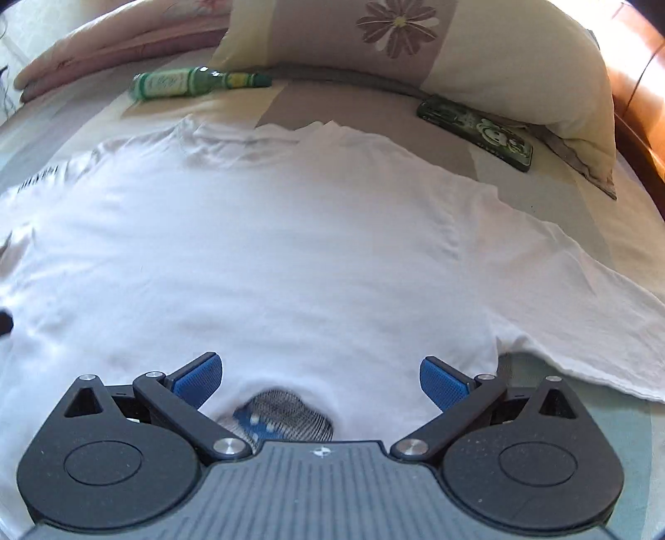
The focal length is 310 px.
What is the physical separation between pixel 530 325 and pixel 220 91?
0.49 metres

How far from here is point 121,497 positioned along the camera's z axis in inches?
1.44

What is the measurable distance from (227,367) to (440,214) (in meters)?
0.20

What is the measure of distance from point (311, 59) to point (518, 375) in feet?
1.53

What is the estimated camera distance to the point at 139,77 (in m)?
0.36

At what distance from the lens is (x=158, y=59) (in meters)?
0.56

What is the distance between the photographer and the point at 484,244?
0.726 ft

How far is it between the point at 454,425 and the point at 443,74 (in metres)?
0.43

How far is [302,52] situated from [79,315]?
1.422 ft

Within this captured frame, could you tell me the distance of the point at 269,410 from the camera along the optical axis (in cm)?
15.7

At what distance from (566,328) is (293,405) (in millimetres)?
209

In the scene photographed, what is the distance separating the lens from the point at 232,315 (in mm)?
187

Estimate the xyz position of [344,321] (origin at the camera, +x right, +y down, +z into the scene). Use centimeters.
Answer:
(1.3, 2.2, 18.7)

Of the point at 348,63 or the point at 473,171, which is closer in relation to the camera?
the point at 473,171

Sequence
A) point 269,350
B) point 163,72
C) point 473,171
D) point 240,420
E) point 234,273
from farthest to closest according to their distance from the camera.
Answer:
point 163,72 → point 473,171 → point 234,273 → point 269,350 → point 240,420

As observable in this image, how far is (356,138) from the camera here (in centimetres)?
28.5

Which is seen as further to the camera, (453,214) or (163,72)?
(163,72)

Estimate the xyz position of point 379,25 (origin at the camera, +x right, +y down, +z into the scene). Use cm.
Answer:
(7.6, -34.7, 29.8)

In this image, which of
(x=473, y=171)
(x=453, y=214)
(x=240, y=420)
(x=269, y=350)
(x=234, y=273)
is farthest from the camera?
(x=473, y=171)

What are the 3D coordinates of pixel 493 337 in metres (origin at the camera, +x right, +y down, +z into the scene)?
(0.107, 0.033, 0.171)

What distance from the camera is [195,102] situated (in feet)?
1.21

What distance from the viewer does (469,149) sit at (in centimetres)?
31.0

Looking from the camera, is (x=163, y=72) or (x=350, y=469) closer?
(x=350, y=469)
